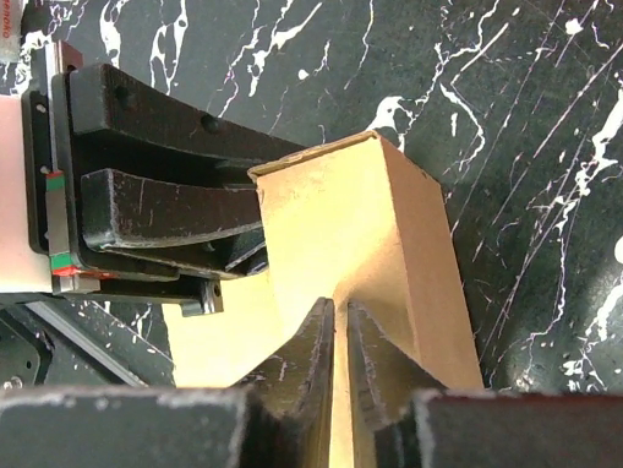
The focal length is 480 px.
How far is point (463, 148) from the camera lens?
0.228 m

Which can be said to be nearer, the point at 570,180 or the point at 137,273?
the point at 137,273

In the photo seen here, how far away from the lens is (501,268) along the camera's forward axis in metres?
0.218

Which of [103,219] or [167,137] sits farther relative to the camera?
[167,137]

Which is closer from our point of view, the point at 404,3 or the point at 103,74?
the point at 103,74

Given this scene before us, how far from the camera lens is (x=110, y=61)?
341mm

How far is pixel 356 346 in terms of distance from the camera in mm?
105

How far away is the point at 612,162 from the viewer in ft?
0.647

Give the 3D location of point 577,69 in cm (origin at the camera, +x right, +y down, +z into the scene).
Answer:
(11.7, -7.3, 20.5)

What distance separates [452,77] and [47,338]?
13.25 inches

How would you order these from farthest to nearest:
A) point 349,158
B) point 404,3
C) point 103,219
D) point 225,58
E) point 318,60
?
point 225,58, point 318,60, point 404,3, point 349,158, point 103,219

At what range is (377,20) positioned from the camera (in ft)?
0.817

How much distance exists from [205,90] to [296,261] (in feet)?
0.586

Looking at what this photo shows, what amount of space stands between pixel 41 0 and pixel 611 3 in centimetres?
38.0

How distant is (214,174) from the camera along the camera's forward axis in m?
0.186

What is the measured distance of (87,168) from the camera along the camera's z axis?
5.73 inches

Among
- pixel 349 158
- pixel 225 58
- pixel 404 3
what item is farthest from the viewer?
pixel 225 58

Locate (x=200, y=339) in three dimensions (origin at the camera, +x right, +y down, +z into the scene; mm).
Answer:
(-67, 65, 295)

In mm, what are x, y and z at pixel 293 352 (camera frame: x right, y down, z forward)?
(-4, 25, 100)

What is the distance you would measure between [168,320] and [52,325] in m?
0.125

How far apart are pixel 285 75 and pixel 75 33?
0.183 metres

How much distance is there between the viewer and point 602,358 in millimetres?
198

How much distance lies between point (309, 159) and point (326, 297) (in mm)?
47
